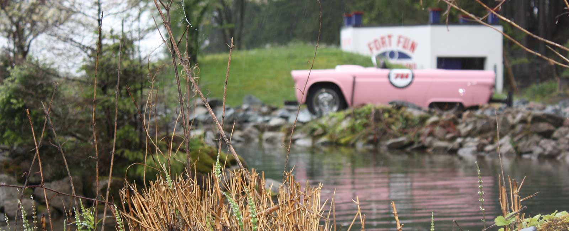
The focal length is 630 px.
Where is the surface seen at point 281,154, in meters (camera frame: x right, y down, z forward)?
(-0.05, 0.68, 10.99)

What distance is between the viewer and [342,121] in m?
13.5

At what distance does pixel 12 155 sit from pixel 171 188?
4.34 metres

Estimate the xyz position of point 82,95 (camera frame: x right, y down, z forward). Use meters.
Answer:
(-2.08, -0.20, 6.48)

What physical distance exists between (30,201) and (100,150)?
0.80 metres

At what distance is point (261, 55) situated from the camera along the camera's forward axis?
24.6 metres

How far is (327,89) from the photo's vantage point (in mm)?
14188

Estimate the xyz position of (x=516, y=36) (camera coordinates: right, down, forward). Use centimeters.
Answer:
(1122, -380, 3031)

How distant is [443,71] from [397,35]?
917 centimetres

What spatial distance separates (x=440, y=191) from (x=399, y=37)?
1634 centimetres

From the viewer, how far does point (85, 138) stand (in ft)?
21.5

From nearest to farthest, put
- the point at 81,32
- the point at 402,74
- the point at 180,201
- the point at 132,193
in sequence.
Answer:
1. the point at 180,201
2. the point at 132,193
3. the point at 81,32
4. the point at 402,74

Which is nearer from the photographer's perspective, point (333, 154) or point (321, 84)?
point (333, 154)

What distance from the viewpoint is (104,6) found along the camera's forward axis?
23.9ft

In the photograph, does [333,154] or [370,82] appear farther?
[370,82]

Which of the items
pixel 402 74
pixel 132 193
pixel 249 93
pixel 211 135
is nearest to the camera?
pixel 132 193

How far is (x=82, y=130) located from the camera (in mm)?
6520

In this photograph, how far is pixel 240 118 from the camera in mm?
15844

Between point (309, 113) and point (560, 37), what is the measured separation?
20172mm

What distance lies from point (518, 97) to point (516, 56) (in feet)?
31.6

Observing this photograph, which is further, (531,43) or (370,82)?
(531,43)

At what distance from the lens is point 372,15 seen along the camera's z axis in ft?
118

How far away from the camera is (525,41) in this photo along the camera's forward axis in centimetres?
2709
